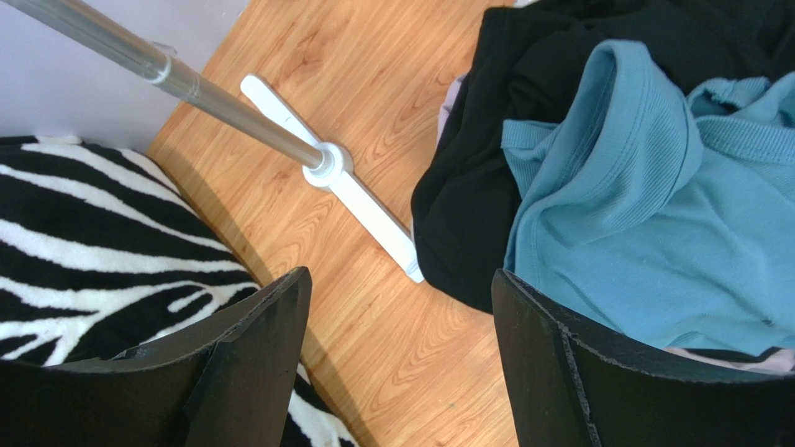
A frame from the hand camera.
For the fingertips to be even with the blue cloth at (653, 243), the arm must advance 6.6 centimeters.
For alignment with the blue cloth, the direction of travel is right.
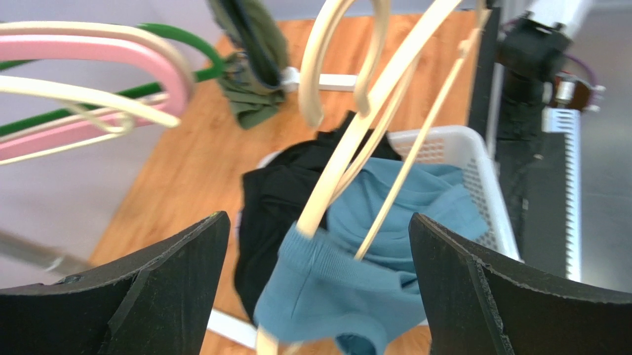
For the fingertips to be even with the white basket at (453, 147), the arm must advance 26.6 centimeters.
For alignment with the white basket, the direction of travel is right.
